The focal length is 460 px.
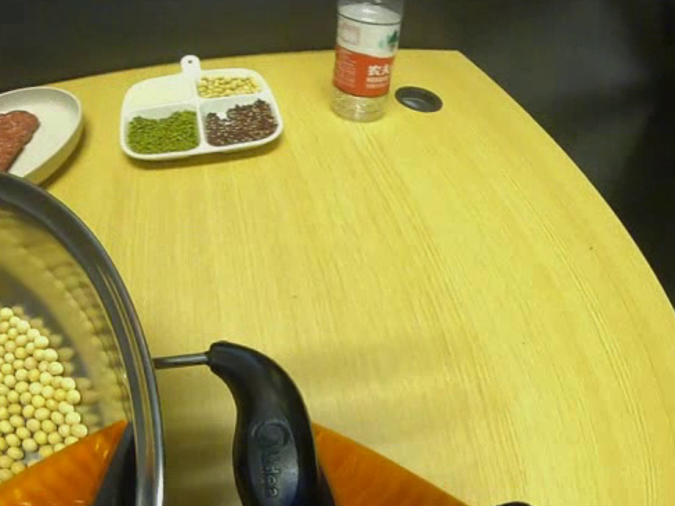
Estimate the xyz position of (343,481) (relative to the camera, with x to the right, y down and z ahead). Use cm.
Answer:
(0.6, 6.5, 9.9)

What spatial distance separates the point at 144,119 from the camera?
0.403 meters

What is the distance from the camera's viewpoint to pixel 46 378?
0.505 ft

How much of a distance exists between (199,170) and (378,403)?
267 mm

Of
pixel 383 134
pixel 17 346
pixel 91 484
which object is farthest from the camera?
pixel 383 134

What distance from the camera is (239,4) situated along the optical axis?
455 millimetres

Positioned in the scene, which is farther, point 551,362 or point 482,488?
point 551,362

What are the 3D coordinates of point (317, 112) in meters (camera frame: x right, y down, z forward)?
(-0.015, -0.168, 0.452)

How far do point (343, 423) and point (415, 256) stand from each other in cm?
15.3

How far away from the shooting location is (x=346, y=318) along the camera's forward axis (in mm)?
298

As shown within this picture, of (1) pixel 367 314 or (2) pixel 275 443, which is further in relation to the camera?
(1) pixel 367 314

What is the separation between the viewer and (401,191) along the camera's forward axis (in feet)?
1.262

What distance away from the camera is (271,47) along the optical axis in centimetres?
52.1

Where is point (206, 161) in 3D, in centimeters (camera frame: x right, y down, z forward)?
(-11.8, -9.7, 38.7)

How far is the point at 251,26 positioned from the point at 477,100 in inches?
11.86

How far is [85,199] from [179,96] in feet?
0.580

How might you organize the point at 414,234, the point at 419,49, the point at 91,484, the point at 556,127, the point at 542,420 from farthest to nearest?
the point at 556,127
the point at 419,49
the point at 414,234
the point at 542,420
the point at 91,484

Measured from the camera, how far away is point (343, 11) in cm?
35.9

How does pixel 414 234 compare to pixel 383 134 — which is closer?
pixel 414 234

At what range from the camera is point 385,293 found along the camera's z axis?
31.4cm

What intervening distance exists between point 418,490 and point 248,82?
0.478 metres

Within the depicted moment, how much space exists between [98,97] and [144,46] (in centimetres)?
9.9

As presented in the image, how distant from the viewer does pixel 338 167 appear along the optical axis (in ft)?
1.301
